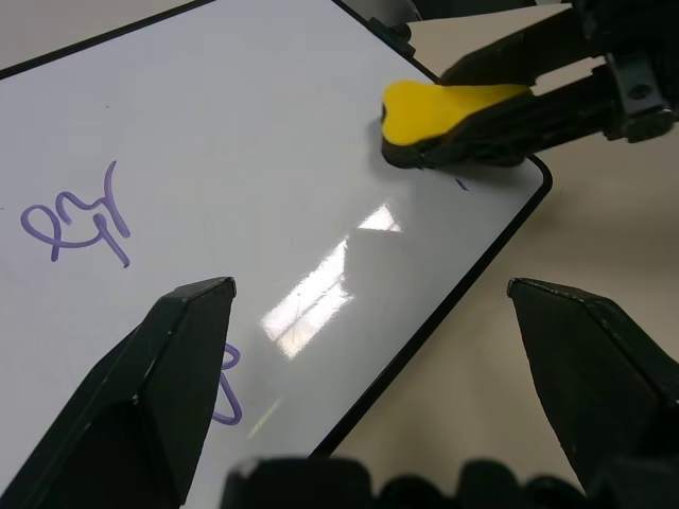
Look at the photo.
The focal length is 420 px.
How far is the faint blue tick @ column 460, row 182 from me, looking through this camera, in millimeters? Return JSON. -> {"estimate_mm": 203}
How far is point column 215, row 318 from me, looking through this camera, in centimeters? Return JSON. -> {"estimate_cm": 8.9}
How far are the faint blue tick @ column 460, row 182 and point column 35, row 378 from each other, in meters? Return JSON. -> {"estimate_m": 0.186}
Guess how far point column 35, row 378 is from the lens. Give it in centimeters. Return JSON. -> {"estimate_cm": 13.2}
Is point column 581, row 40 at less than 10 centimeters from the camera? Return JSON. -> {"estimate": false}
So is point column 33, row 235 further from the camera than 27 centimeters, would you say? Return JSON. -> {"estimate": false}
